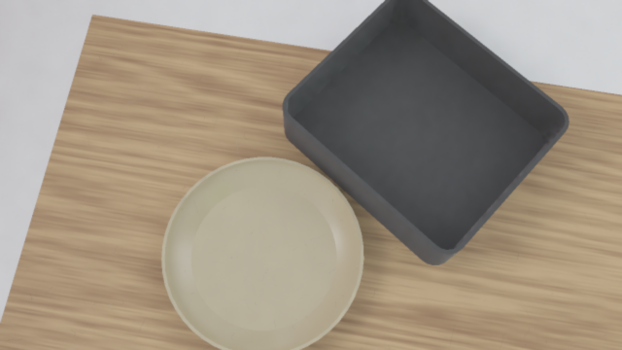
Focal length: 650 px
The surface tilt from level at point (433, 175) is 0 deg.
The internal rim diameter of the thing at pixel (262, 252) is 0.14 m.
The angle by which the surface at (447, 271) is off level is 0 deg.
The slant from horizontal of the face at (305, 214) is 0 deg.
